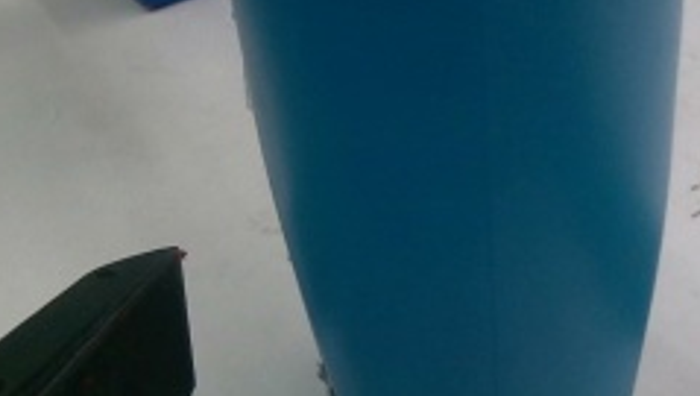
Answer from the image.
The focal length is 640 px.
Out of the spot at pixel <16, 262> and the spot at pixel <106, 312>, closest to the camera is the spot at pixel <106, 312>.
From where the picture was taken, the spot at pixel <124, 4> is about 47.7 centimetres away.
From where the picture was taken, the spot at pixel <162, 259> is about 9.1 centimetres away.
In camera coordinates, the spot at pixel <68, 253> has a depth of 28.1 centimetres.
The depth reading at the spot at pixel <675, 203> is 23.5 centimetres.
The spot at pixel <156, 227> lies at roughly 28.2 centimetres from the camera.
